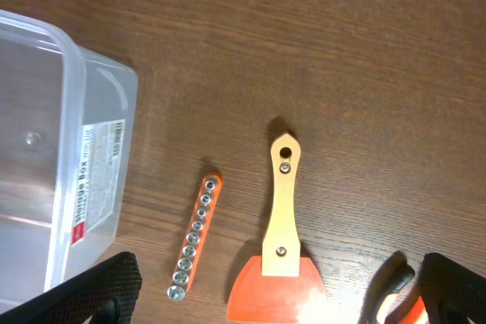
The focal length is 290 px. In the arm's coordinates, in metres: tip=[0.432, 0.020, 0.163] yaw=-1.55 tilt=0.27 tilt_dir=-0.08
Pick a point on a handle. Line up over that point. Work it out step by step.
Handle: at (282, 243)
Spot straight below the gripper: (274, 172)
Offset right in the picture ≈ 0.007 m
Offset up in the picture ≈ -0.066 m
Picture right, in the arm's axes = (cos(yaw), sin(yaw)) = (cos(-1.55), sin(-1.55)) = (0.021, -1.000)
Picture up, in the arm's axes = (-sin(yaw), cos(yaw)) = (1.000, 0.021)
Move = offset right × picture right + offset up × picture up = 0.007 × (0.021, -1.000) + (-0.066) × (1.000, 0.021) = (-0.066, -0.008) m
Target = tip + move = (0.432, 0.020) + (-0.066, -0.008) = (0.366, 0.012) m
Distance to move = √((-0.066)² + (-0.008)²) = 0.066 m
Lined up before moving (within 0.02 m)? 0.066 ≥ 0.02, so no
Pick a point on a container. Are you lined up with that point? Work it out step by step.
Container: at (66, 90)
Spot straight below the gripper: (274, 172)
Offset right in the picture ≈ -0.114 m
Offset up in the picture ≈ 0.062 m
Picture right, in the arm's axes = (cos(yaw), sin(yaw)) = (cos(-1.55), sin(-1.55)) = (0.021, -1.000)
Picture up, in the arm's axes = (-sin(yaw), cos(yaw)) = (1.000, 0.021)
Move = offset right × picture right + offset up × picture up = -0.114 × (0.021, -1.000) + 0.062 × (1.000, 0.021) = (0.060, 0.115) m
Target = tip + move = (0.432, 0.020) + (0.060, 0.115) = (0.492, 0.135) m
Distance to move = √(0.060² + 0.115²) = 0.130 m
Lined up (within 0.02 m)? 0.130 ≥ 0.02, so no
